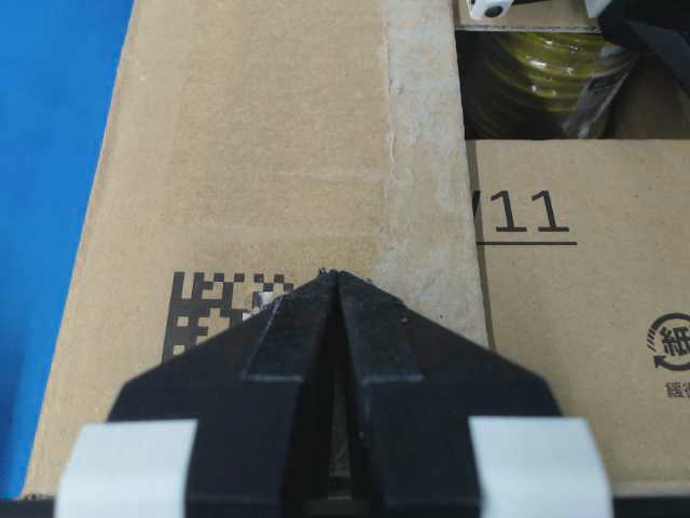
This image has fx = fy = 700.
Input: At which pixel can you see the yellow coil, and how far away, in cm?
Output: <539, 87>, 19.6 cm
Input: Any square code in view? True or false?
Output: true
